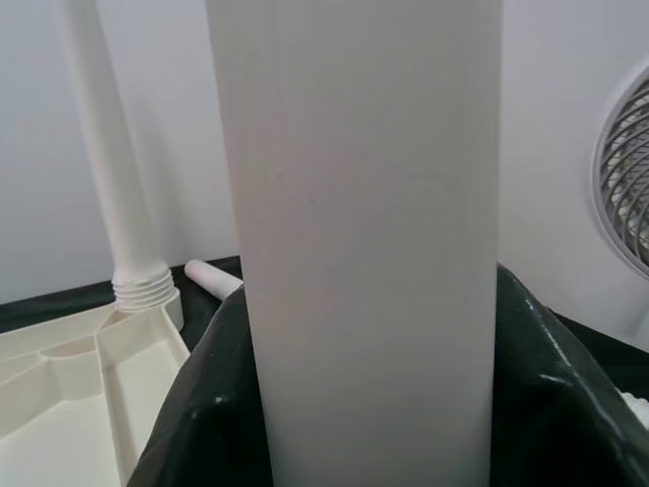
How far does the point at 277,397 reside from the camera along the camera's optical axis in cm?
5.9

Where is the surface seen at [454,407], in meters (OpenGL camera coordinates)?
(0.018, -0.024, -0.057)

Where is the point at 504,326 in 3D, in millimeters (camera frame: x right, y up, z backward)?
(27, -13, -62)

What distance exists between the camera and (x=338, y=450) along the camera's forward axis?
59mm

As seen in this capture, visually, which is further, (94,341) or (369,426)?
(94,341)

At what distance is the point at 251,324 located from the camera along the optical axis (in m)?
0.06

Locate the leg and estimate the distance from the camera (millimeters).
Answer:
(370, 233), 54 millimeters

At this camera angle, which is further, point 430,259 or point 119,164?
point 119,164

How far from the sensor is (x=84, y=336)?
0.32 metres

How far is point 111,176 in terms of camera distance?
33.4cm

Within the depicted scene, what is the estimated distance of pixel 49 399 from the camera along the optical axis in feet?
0.94

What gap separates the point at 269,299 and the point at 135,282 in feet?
1.10

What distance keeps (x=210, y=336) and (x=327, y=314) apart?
0.073 feet

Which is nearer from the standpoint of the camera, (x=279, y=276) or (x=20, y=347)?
(x=279, y=276)

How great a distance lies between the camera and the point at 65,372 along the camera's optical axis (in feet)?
0.97

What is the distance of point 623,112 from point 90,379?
1.494ft

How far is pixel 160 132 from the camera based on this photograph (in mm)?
511
